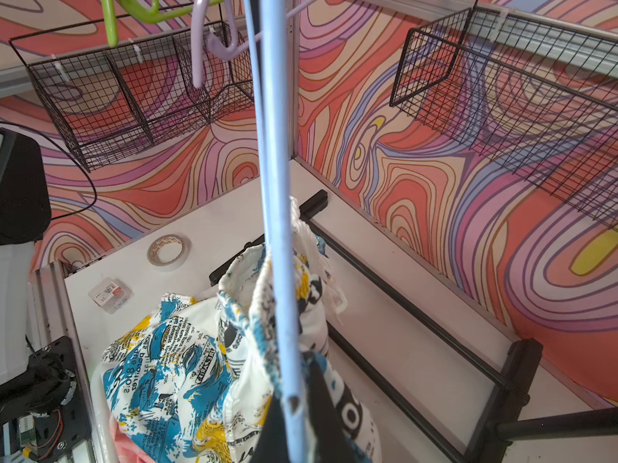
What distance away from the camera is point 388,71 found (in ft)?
1.79

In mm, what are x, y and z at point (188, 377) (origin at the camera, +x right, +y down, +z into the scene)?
(-160, 181, 337)

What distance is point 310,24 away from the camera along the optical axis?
63.2 centimetres

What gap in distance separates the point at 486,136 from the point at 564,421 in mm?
394

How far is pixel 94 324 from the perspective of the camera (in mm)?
534

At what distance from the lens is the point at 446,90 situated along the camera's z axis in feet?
1.57

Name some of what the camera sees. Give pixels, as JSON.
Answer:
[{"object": "pale blue hanger", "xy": [274, 200]}]

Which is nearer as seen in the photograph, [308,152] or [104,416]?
[104,416]

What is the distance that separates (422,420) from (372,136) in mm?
557

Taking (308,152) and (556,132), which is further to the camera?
(308,152)

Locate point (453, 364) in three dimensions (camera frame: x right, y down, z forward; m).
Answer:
(0.282, 0.243, 0.521)

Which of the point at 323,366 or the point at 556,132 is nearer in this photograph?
the point at 323,366

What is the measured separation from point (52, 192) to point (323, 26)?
70.1 centimetres

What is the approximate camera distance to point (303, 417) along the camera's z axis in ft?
0.21

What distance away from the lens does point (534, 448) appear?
45.0cm

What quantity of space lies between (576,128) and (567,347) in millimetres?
383

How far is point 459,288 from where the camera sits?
25.00 inches

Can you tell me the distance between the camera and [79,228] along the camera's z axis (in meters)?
0.62
